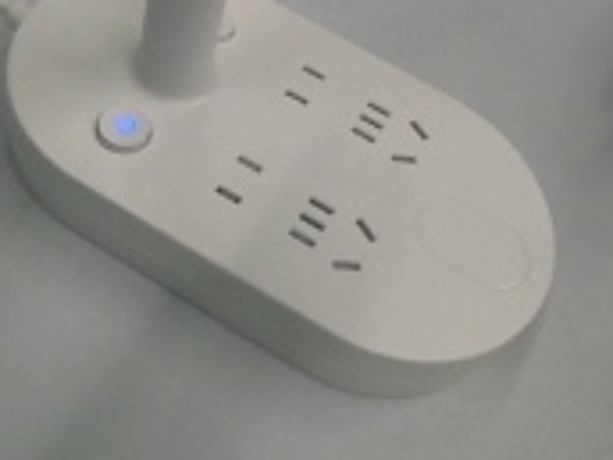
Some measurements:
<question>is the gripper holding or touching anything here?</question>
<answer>no gripper is visible in the photo, and nothing is seen being held or touched.</answer>
<question>Tell me how far into the scene the point at [415, 265] sits, measured from the camera. (Unit: millimeters) Format: JSON</question>
<answer>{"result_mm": 225}</answer>
<question>Range to the point at [272, 369] (millimeters)? Format: JSON</question>
<answer>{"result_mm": 232}</answer>
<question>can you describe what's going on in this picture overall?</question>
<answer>a white, rounded device with power outlet slots on its top sits on a plain grey surface. a thick white post rises from one end, next to a round button with a blue glow. nothing else stands out around it.</answer>
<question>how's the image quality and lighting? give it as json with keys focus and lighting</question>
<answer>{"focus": "soft and a bit blurry", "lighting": "dim and fairly even"}</answer>
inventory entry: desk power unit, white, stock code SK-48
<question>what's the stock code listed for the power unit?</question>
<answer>the stock code is SK-48.</answer>
<question>What's the z-distance of the small round button at [126, 126] from the camera (millimeters)? Format: JSON</question>
<answer>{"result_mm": 219}</answer>
